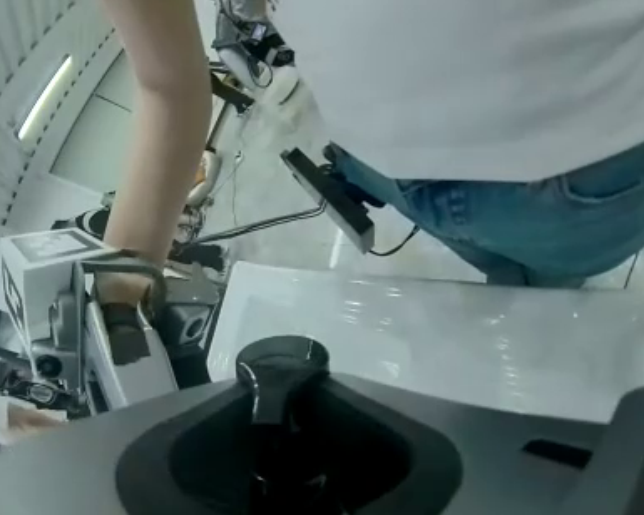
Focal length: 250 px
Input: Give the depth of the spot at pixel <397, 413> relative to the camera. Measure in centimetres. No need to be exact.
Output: 7 centimetres
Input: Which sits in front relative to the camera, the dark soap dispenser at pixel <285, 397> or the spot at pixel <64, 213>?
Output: the dark soap dispenser at pixel <285, 397>
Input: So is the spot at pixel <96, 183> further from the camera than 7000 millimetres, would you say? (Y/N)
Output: N
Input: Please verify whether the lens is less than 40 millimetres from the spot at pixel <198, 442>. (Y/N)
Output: N
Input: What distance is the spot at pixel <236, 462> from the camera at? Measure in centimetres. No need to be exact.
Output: 7 centimetres
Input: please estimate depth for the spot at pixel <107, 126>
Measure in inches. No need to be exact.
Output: 126 inches
